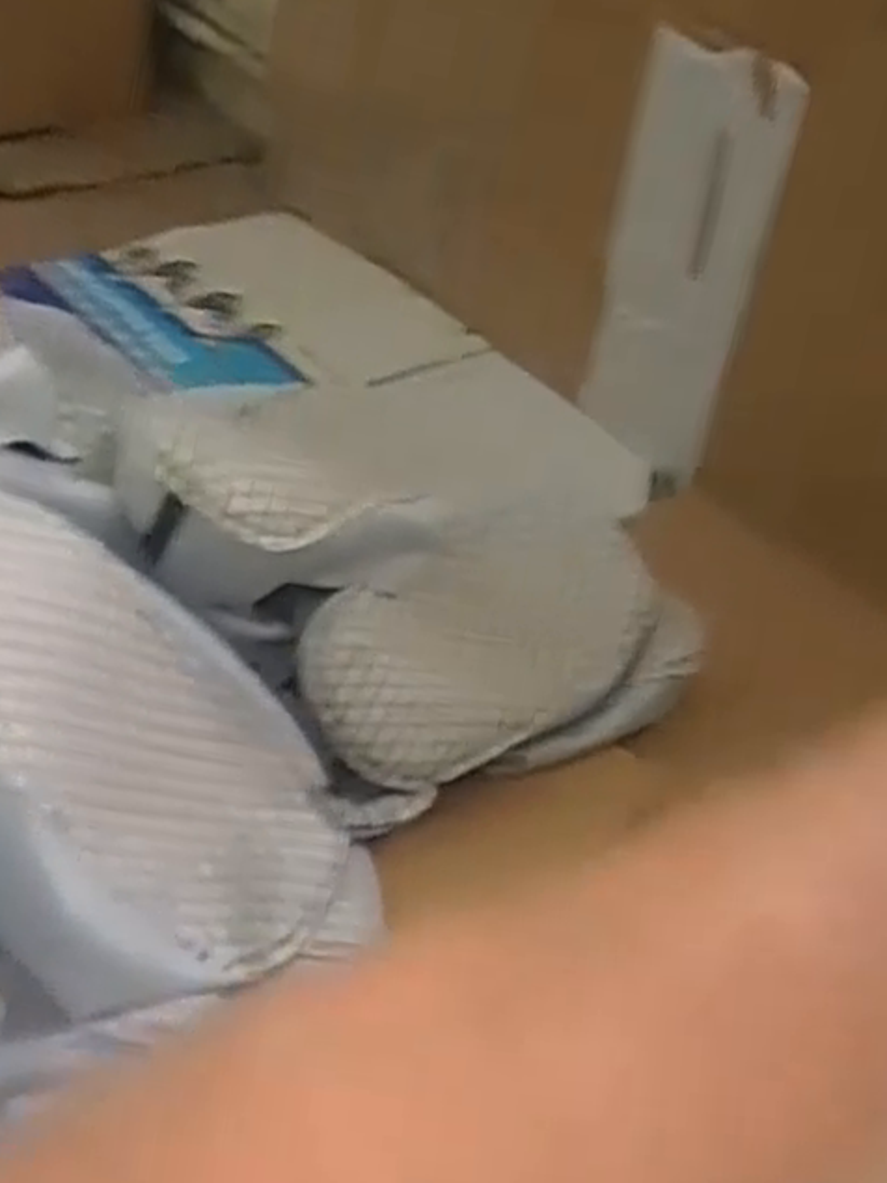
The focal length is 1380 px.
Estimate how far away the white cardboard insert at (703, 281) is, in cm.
123.8
